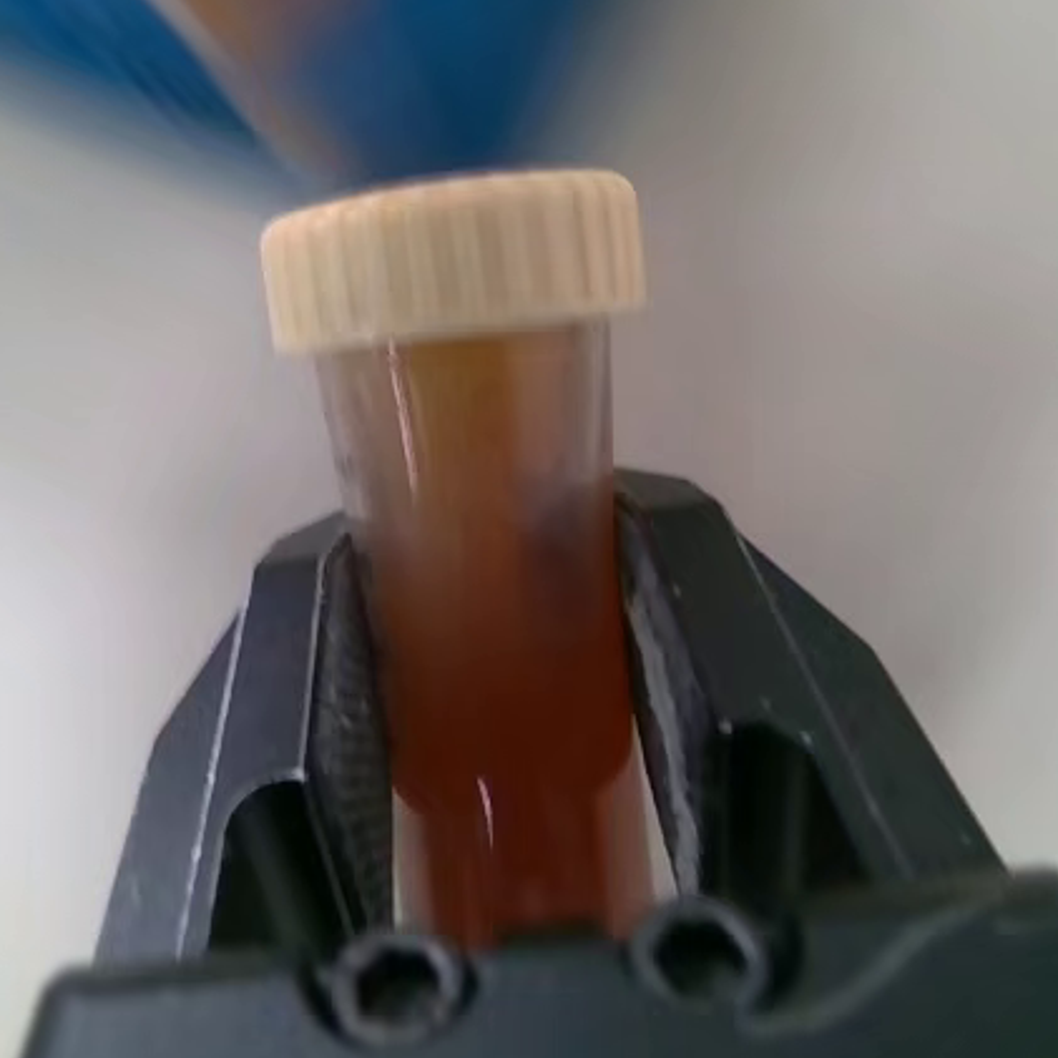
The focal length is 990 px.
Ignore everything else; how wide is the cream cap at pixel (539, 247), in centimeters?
1.2 cm wide.
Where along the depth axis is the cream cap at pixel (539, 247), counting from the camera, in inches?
Roughly 2.9 in.
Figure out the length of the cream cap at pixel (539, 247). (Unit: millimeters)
Roughly 31 mm.
